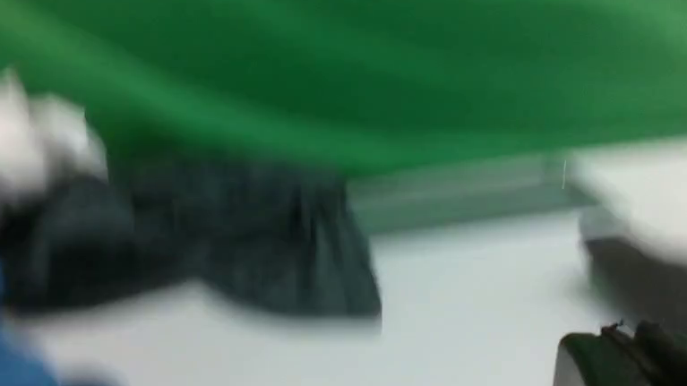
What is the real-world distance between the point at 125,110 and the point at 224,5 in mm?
111

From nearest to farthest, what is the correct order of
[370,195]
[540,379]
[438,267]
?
[540,379], [438,267], [370,195]

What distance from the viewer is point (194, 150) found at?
2.091ft

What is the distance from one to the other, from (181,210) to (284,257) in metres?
0.08

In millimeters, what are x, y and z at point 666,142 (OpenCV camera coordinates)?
(285, -44, 726)

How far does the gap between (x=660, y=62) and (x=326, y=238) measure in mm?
332

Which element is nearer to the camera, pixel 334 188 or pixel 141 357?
pixel 141 357

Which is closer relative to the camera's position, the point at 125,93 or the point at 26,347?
the point at 26,347

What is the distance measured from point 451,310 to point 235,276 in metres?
0.14

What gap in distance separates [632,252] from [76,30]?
1.365ft

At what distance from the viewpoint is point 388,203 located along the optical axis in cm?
66.3

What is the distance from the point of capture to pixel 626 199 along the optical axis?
2.138 ft

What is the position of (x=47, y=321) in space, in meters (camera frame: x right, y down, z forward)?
(-0.190, 0.083, 0.516)

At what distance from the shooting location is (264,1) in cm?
60.3

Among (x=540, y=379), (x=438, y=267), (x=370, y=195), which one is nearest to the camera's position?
(x=540, y=379)

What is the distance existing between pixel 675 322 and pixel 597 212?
16.1cm

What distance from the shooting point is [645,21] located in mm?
672

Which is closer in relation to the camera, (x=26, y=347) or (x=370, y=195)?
(x=26, y=347)

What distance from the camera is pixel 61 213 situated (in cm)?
52.6

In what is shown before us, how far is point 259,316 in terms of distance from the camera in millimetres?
509

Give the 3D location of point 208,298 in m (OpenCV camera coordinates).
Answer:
(-0.090, 0.070, 0.533)

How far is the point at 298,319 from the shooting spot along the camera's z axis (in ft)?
1.64

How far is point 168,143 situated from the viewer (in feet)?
2.08
